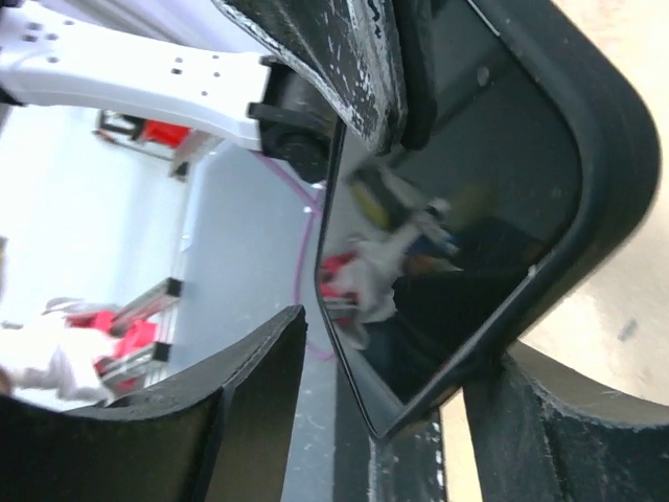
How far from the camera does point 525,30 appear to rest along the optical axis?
58 mm

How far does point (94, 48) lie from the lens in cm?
36.1

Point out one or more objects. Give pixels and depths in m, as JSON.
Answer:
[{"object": "thick black case", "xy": [599, 157], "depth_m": 0.053}]

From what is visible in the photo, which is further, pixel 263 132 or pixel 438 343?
pixel 263 132

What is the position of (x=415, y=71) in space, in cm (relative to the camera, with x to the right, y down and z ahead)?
(1.6, -3.5, 8.8)

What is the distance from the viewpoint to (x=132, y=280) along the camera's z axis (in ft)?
7.735

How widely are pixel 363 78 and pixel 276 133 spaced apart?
0.924 feet

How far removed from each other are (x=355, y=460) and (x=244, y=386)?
0.318 metres

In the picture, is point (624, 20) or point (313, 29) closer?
point (313, 29)

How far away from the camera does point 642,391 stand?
23.1cm

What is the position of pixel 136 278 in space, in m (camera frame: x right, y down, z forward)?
(-0.982, 0.139, 2.370)

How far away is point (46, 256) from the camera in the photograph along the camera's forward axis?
7.226ft

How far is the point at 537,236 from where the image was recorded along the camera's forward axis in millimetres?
65

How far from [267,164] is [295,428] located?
1.947 ft

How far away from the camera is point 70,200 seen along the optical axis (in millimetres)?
2283

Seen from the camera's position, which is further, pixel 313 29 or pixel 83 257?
pixel 83 257

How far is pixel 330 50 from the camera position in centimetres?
10.4

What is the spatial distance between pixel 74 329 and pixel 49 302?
10.8 cm
